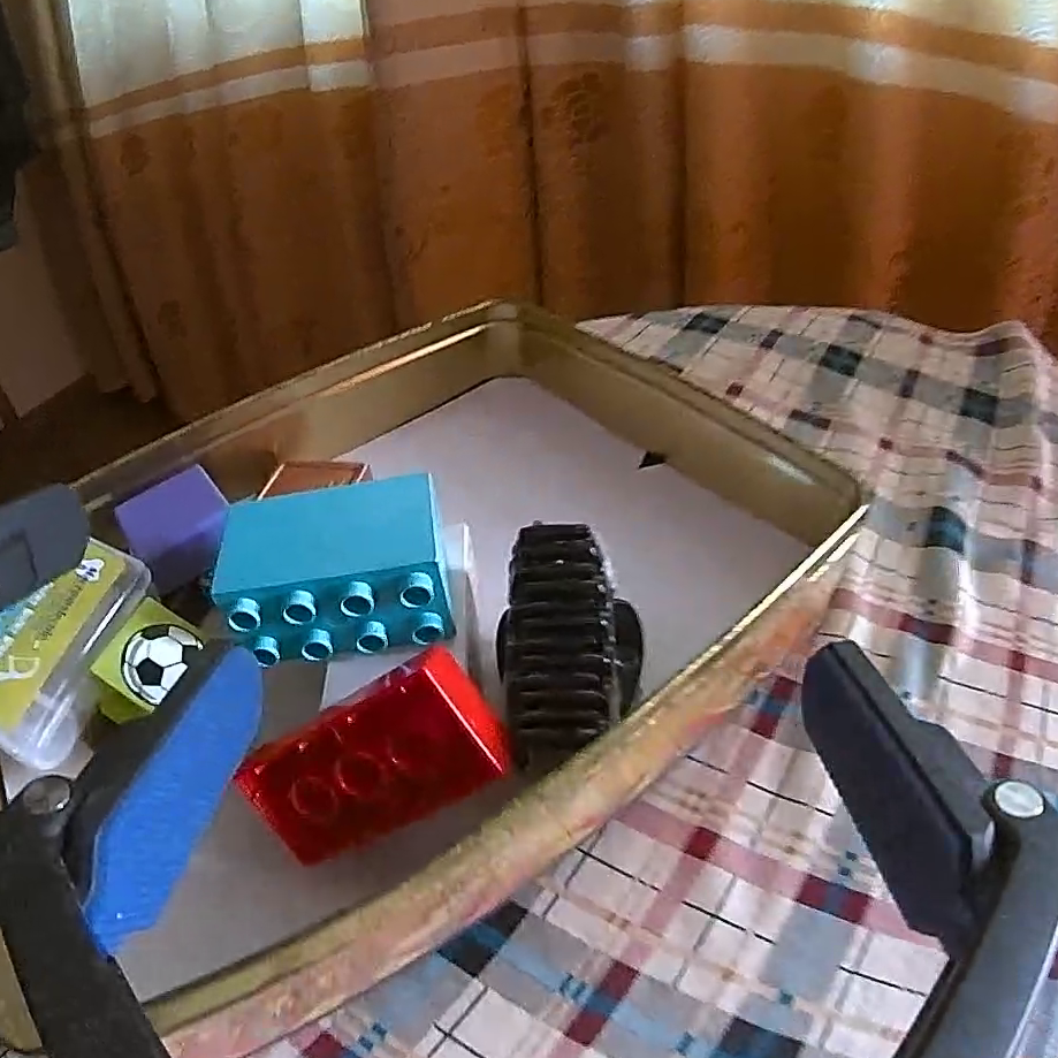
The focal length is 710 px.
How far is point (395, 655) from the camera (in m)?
0.189
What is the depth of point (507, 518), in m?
0.271
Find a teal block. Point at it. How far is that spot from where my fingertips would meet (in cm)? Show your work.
Where the fingertips would meet: at (534, 644), depth ≈ 12.9 cm
Teal block: at (332, 572), depth ≈ 17.5 cm
Ahead = object depth - fingertip depth = 17.5 - 12.9 = 4.6 cm
Right of the fingertips ≈ -5.2 cm
Down from the fingertips ≈ -0.5 cm
Straight-line distance = √(ahead² + right² + down²) = √(4.6² + (-5.2)² + (-0.5)²) = 7.0 cm
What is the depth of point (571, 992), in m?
0.139
